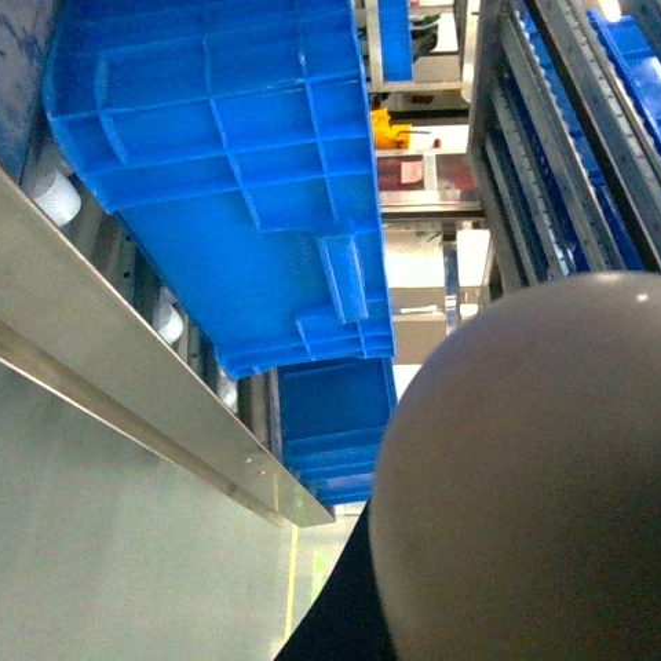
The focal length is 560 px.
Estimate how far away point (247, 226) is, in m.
0.347
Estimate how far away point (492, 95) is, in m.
1.085
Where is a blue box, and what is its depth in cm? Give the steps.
Location: (212, 120)
Opposite edges: (95, 196), (373, 165)
Apparent span = sqrt((373 - 95)^2 + (196 - 165)^2) = 280 px
Actual span ≈ 14.9 cm
Distance from the camera = focal length * actual span / apparent span = 560 * 14.9 / 280 = 29.8 cm
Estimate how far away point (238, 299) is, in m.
0.404
